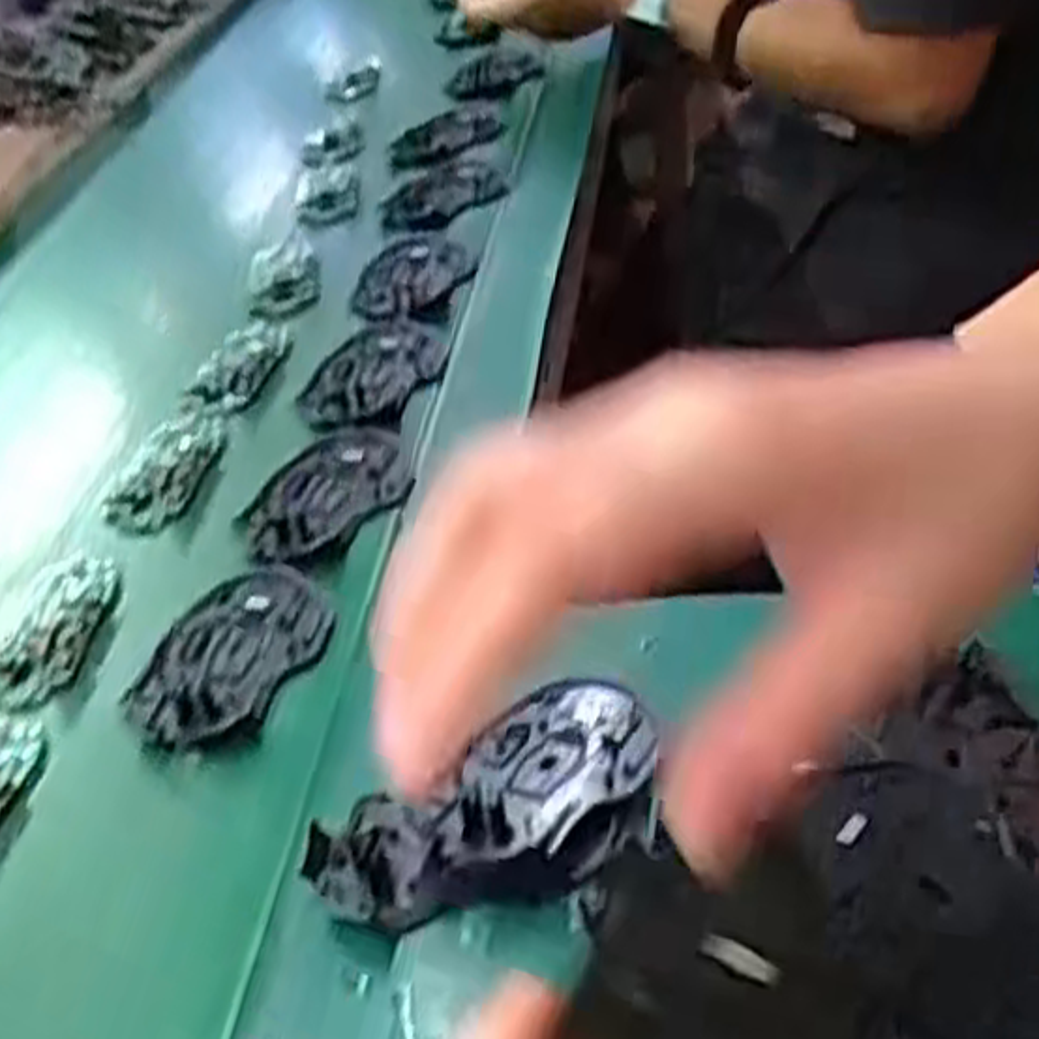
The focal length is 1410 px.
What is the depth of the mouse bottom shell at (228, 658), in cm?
62.6
